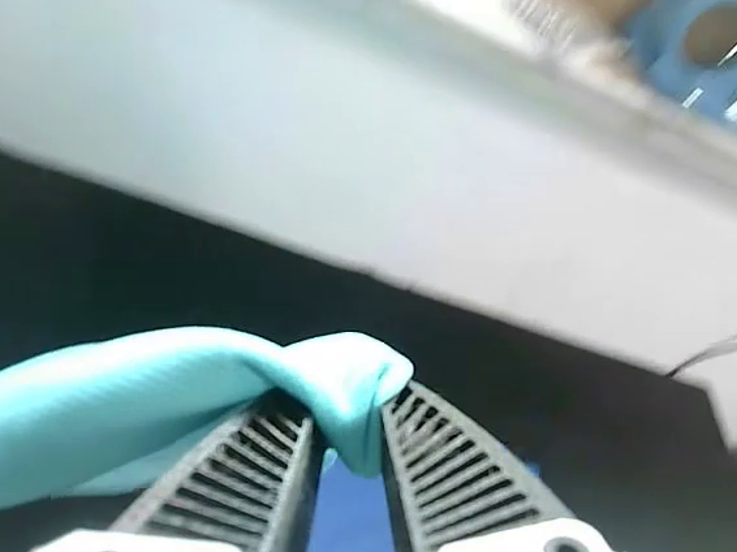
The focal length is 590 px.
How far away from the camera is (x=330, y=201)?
517mm

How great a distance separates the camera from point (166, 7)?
0.408m

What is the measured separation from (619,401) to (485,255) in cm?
20.5

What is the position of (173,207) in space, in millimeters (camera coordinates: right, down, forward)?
(-177, -62, 542)

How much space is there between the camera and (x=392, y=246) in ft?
1.788

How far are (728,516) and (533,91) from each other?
1.406 feet

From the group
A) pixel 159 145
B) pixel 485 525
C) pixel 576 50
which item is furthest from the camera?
pixel 159 145

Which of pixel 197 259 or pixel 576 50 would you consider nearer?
pixel 576 50

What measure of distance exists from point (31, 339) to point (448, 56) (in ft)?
1.141

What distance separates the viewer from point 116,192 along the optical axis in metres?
0.529

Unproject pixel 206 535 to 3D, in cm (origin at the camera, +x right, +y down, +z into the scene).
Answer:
(-2.3, 3.6, 8.4)

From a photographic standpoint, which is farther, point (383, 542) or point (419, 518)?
point (383, 542)

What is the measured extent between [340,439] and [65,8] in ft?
1.402

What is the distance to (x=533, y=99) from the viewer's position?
41.8 cm

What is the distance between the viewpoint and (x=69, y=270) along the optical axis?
46.1 centimetres

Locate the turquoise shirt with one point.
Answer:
(163, 391)

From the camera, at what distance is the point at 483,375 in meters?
0.541

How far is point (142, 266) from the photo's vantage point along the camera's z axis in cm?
48.8
